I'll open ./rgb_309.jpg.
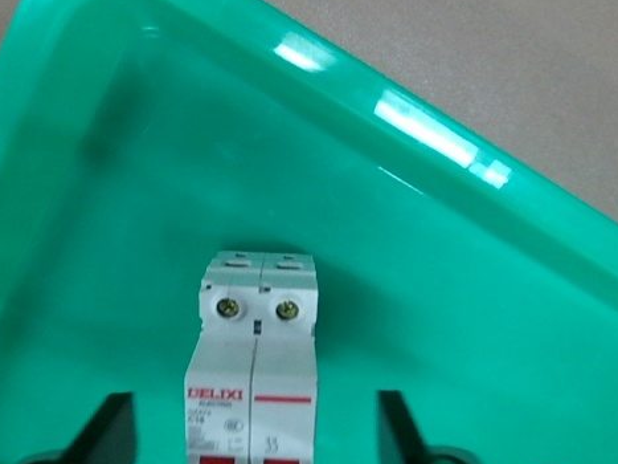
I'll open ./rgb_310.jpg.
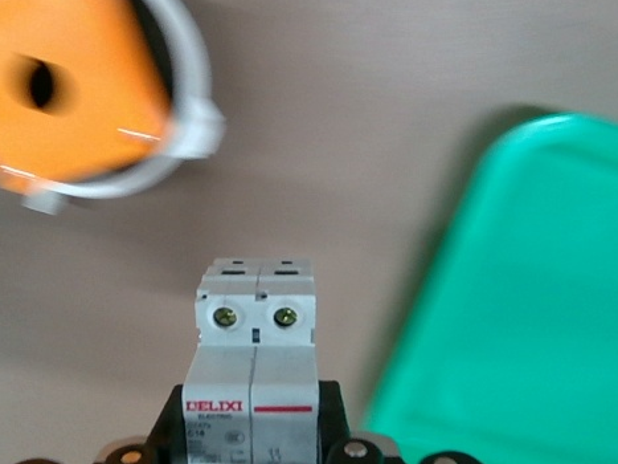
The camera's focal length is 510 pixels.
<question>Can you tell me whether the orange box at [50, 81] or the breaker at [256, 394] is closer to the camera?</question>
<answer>the breaker</answer>
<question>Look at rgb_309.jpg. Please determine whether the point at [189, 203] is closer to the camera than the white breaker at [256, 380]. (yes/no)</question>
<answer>no</answer>
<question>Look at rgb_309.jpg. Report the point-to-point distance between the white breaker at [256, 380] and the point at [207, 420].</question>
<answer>That's roughly 0.7 inches.</answer>
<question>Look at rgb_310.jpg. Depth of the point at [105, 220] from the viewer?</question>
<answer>Estimated at 11.6 inches.</answer>
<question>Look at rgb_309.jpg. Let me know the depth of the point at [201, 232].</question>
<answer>7.4 inches or so.</answer>
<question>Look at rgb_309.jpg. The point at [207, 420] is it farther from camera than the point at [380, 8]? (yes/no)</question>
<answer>no</answer>
